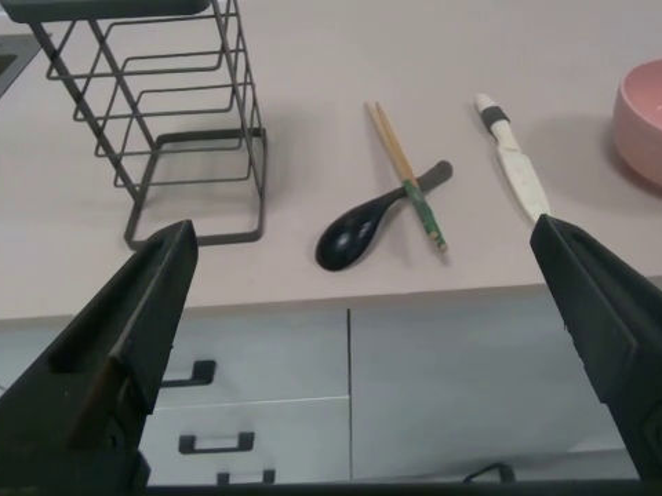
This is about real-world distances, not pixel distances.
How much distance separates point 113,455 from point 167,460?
28.99 inches

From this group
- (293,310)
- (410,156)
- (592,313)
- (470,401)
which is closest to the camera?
(592,313)

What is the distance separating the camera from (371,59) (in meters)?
0.58

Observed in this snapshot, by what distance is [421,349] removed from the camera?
17.16 inches

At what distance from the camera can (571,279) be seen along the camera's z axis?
4.22 inches

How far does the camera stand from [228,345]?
0.40 m

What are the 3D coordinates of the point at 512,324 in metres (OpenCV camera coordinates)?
(0.164, 0.069, 0.405)

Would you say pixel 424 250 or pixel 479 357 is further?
pixel 479 357

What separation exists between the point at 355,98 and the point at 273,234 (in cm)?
22.7

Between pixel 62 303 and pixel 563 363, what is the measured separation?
0.49m

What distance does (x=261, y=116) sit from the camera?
49.0cm

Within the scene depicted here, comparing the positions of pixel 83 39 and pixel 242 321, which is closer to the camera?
pixel 242 321

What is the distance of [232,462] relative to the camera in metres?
0.74

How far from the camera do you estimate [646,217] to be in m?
0.38

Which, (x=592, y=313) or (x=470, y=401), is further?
(x=470, y=401)

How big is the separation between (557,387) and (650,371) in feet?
1.79

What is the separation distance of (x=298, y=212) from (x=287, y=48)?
1.047 feet

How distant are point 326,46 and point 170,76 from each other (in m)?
0.21

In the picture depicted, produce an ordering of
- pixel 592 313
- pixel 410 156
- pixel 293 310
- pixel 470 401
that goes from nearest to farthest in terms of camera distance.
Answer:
pixel 592 313 → pixel 293 310 → pixel 410 156 → pixel 470 401

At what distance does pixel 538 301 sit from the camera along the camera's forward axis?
371 mm

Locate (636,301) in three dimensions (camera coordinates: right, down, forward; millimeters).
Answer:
(65, 11, 94)

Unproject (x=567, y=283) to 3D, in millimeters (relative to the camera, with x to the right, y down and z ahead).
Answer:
(58, 9, 109)

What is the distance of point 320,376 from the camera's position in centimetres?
47.4
